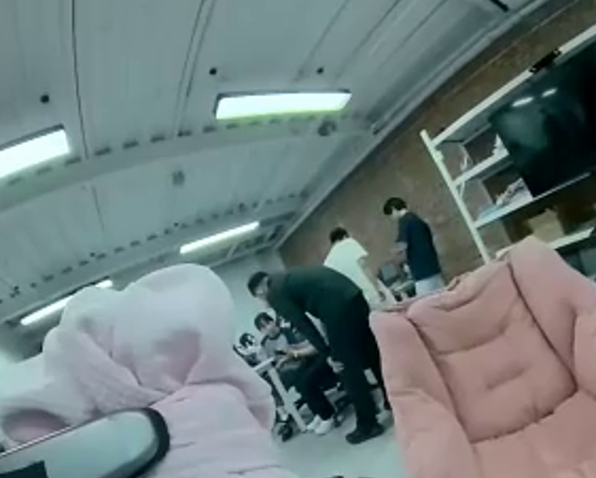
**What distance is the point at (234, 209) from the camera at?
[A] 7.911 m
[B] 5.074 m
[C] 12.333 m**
B

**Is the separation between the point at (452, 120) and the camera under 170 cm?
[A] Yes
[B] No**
B

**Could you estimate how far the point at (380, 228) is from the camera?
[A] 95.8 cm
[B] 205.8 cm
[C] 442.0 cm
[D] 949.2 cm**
C

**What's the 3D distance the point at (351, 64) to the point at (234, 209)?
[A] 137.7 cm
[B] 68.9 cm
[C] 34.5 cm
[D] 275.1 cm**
D

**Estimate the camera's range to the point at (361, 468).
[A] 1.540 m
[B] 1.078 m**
A

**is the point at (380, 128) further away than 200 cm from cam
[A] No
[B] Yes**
B

